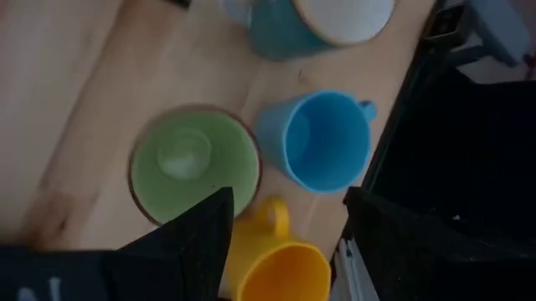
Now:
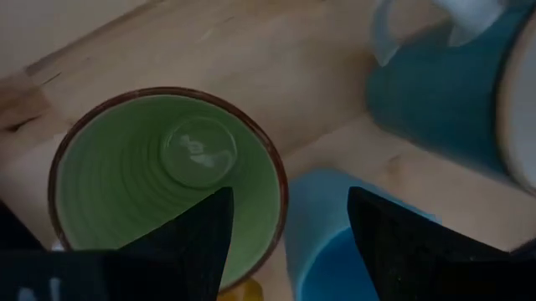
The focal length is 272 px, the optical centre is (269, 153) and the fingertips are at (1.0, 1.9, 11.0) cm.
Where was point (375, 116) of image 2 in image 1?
[268, 57]
